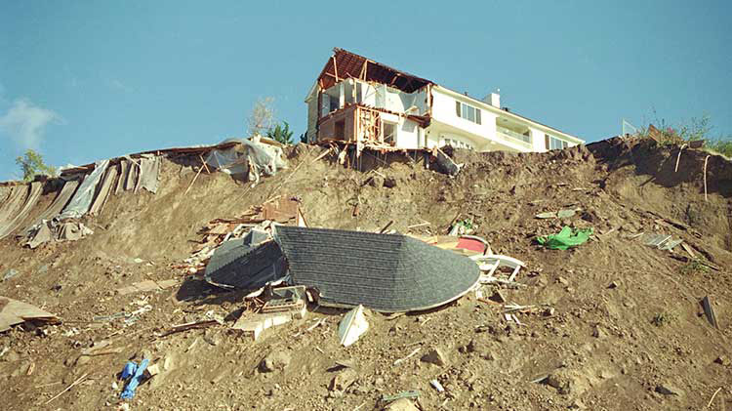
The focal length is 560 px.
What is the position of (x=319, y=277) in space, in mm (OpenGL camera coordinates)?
(-906, -1412, -10891)

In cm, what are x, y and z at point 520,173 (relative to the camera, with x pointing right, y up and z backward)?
(529, 110, -1905)

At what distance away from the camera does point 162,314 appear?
12305mm

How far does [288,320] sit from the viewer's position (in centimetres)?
1067

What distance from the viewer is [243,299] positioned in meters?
11.7

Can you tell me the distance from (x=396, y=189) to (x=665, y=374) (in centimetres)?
1162

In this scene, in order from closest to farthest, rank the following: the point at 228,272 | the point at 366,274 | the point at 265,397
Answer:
the point at 265,397 → the point at 366,274 → the point at 228,272

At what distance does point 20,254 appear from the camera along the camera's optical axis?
17484 millimetres

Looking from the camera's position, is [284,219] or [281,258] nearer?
[281,258]

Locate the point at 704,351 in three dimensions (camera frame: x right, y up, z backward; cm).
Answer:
(589, -255, -970)

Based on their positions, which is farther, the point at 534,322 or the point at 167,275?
the point at 167,275

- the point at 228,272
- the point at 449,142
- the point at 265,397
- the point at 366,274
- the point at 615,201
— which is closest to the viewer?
the point at 265,397

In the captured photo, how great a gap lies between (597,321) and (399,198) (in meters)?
9.77

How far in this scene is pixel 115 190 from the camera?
20.0 meters

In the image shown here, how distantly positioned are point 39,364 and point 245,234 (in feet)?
18.7

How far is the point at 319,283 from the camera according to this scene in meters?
10.9

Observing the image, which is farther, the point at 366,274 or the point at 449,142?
the point at 449,142

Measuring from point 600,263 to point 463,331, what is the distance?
452 cm

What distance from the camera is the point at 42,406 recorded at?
985cm

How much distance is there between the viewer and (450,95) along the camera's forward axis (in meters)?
26.9

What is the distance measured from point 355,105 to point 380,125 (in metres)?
1.40

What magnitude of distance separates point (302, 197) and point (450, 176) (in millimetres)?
5377

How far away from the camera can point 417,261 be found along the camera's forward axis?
10609 mm
